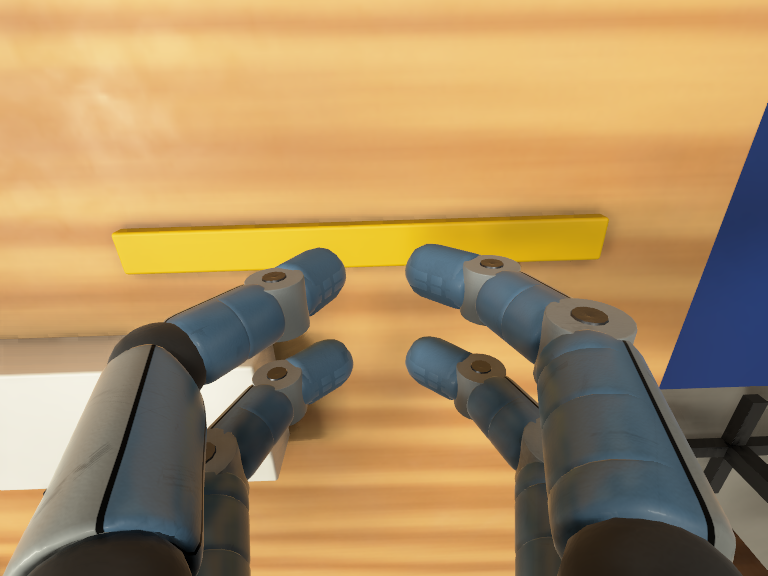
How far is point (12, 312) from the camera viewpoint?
222mm

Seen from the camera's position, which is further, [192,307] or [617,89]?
[617,89]

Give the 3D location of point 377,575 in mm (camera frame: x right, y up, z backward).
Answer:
(-6, -272, -353)

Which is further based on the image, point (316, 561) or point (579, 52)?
point (316, 561)

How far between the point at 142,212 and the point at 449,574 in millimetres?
398

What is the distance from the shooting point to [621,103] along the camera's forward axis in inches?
7.07

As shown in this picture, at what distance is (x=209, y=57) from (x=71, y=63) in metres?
0.06

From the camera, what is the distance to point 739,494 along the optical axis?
59.92 inches

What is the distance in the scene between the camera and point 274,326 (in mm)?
96

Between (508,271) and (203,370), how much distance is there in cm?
7.9

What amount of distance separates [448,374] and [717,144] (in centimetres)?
18.9

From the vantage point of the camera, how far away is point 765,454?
1.29 metres

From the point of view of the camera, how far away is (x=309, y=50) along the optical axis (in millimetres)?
167

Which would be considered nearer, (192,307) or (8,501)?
(192,307)

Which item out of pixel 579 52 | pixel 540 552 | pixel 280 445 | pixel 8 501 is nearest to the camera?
pixel 540 552

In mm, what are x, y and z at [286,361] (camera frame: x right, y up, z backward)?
(-34, -26, -130)

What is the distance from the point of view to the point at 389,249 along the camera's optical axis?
199 mm

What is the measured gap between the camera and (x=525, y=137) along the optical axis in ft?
0.61

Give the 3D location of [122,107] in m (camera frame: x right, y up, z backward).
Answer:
(-0.123, 0.085, -0.176)

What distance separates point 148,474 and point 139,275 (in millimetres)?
201

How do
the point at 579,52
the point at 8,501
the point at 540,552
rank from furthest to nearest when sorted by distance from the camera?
the point at 8,501 > the point at 579,52 > the point at 540,552

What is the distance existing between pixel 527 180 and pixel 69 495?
204mm

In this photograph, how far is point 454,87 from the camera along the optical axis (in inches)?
6.89
